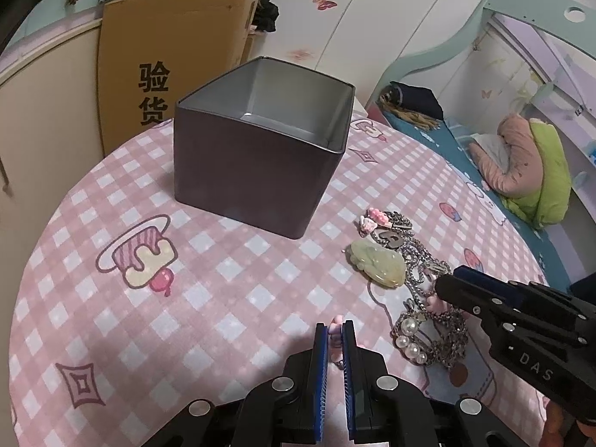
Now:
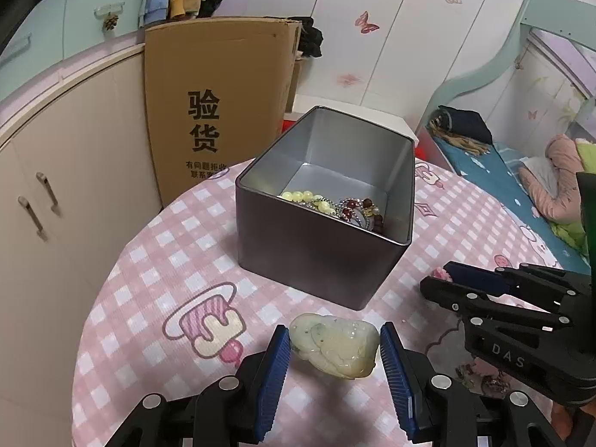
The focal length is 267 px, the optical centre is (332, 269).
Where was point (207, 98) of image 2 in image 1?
[157, 70]
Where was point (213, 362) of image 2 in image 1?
[142, 292]
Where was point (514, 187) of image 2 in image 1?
[464, 161]
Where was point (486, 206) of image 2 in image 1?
[431, 161]
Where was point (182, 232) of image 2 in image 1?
[123, 173]
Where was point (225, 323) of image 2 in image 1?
[157, 252]
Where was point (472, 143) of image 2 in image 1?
[422, 118]
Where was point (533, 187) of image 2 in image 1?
[483, 162]
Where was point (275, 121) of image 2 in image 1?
hidden
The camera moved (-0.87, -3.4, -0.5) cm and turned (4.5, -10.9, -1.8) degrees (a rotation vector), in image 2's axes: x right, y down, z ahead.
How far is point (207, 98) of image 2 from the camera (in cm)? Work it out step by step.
Match in image 1: (157, 70)
Lens distortion: too large to triangulate
Depth ≈ 59.2 cm
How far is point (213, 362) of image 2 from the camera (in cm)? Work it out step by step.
Match in image 1: (142, 292)
Lens distortion: too large to triangulate
Depth ≈ 13.2 cm
